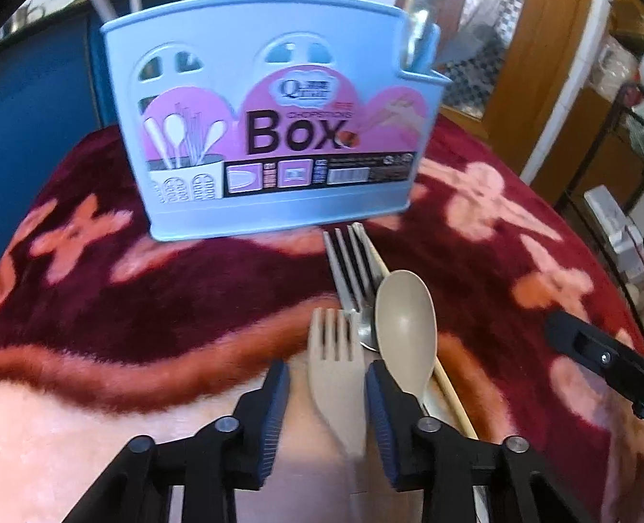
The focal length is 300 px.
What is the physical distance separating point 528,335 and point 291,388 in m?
0.139

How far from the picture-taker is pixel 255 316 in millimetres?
136

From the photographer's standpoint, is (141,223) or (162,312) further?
(141,223)

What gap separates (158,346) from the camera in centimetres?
12.0

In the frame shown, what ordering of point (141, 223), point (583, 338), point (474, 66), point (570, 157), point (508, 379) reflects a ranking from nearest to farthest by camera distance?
point (583, 338)
point (508, 379)
point (141, 223)
point (570, 157)
point (474, 66)

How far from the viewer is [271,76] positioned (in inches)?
4.64

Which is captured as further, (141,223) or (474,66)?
(474,66)

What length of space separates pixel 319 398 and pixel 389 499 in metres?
0.051

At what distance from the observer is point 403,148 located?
174 millimetres

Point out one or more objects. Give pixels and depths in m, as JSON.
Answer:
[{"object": "metal fork", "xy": [349, 265], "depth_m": 0.151}, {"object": "beige spoon", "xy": [404, 327], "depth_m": 0.128}, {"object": "light blue utensil box", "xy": [279, 125], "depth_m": 0.139}, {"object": "chopstick", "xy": [452, 395], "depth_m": 0.114}, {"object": "beige plastic fork", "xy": [334, 371], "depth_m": 0.116}]

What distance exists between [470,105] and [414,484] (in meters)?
1.629

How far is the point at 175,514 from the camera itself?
71 millimetres

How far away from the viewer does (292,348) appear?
0.415 ft

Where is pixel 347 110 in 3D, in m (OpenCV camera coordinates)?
(0.013, -0.080, 0.143)

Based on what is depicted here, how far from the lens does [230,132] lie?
5.31 inches

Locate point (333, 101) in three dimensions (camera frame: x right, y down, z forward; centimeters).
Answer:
(0.5, -8.2, 13.6)

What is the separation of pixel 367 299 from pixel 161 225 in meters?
0.136

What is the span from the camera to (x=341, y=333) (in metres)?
0.129
